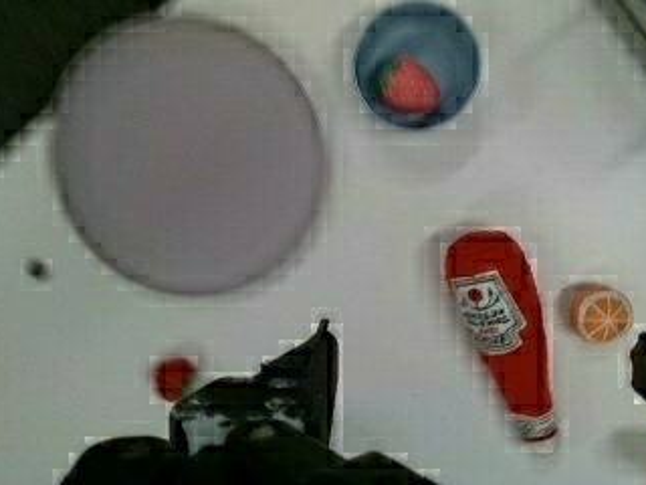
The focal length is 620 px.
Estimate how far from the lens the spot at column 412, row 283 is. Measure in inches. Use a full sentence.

Seen from the camera, the spot at column 412, row 283 lies at a depth of 22.4 in.

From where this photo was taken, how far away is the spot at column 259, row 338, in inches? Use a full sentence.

The spot at column 259, row 338 sits 22.7 in from the camera.

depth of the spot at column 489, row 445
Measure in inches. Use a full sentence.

Looking through the camera, the spot at column 489, row 445 is about 22.3 in away.

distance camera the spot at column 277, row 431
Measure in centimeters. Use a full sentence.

Relative to the camera, the spot at column 277, row 431 sits at a depth of 10.1 cm.

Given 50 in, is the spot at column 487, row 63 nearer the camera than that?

Yes

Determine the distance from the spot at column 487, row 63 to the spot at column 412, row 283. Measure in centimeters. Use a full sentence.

distance from the spot at column 487, row 63 to the spot at column 412, row 283 is roughly 20.9 cm

